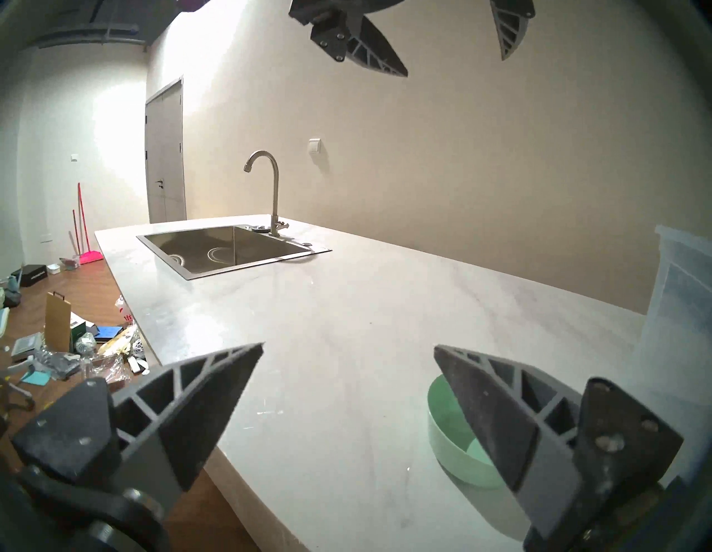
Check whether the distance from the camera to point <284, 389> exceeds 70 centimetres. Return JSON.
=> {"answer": false}
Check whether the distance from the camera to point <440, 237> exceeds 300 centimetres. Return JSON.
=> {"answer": false}
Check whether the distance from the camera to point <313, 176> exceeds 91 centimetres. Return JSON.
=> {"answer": true}
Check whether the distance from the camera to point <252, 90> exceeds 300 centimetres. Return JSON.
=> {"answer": false}
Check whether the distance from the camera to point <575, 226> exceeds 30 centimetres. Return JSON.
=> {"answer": true}
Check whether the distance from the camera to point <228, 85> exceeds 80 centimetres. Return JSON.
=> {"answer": true}
